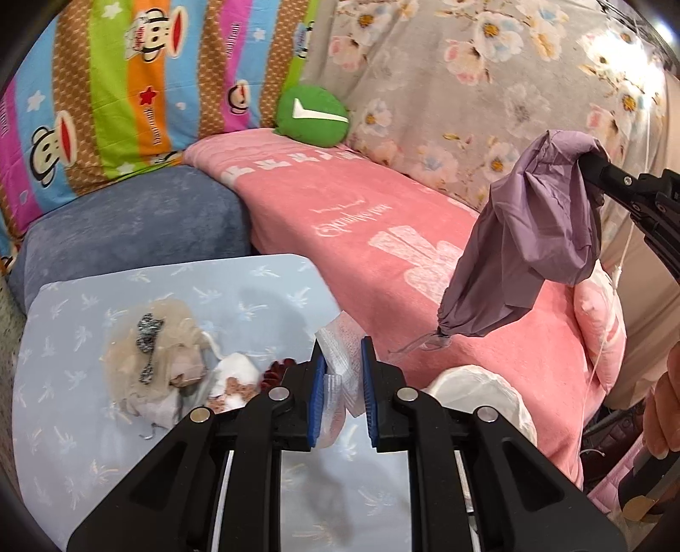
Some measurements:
(1) Is it more than 13 in from the camera to the point at (445, 128)? Format: JSON
Solution: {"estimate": true}
(2) Which of these two is further from the camera: the crumpled white tissue at (340, 361), the point at (254, 280)? Format: JSON
Solution: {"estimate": "point at (254, 280)"}
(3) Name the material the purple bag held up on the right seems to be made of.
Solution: Thin plastic
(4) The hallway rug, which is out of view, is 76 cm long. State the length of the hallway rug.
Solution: The hallway rug is 76 cm long.
(5) Guess how far the pink blanket at (361, 237) is from the lens. Report lengths in inches. Format: JSON
Solution: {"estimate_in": 22.6}
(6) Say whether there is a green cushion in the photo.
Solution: Yes, there is.
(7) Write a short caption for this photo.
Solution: Gripper holding a white tissue over a table
(8) Tell me how far into the scene the grey bow at (148, 348) sits, measured from the camera. Report lengths in inches. Format: JSON
Solution: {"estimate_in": 9.5}
